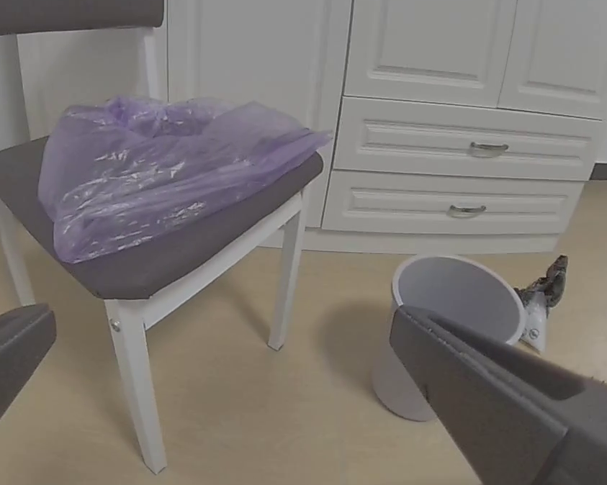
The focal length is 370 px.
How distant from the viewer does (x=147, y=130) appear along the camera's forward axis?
1.667 ft

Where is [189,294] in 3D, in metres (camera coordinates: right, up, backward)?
(-0.121, -0.060, -0.402)

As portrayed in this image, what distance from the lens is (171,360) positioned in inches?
28.58

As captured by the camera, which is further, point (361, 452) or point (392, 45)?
point (392, 45)

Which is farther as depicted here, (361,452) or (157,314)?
(361,452)

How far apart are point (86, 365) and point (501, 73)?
43.55 inches

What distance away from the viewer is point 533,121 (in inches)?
34.76

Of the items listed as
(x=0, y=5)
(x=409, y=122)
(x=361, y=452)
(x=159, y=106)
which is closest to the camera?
(x=0, y=5)

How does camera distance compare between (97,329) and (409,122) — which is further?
(409,122)

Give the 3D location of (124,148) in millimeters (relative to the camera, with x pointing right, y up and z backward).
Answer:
(-172, 85, -324)

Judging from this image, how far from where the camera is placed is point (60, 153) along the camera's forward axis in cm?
30.0

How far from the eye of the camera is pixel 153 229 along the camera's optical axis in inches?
12.47

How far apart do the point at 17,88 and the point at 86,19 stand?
2.293 feet

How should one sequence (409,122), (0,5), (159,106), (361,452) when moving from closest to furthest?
(0,5) → (159,106) → (361,452) → (409,122)

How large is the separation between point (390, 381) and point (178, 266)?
1.643 ft

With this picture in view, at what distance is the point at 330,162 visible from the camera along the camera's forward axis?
2.973ft

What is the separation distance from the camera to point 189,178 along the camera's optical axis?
13.67 inches

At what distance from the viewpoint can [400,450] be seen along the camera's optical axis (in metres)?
0.657

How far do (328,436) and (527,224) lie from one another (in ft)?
2.745

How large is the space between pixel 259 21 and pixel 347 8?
0.191 metres

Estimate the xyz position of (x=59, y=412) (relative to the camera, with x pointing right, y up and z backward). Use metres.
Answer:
(-0.403, -0.331, -0.573)

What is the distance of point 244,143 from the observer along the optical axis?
42.6 cm

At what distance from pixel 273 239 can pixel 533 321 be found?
2.239 feet
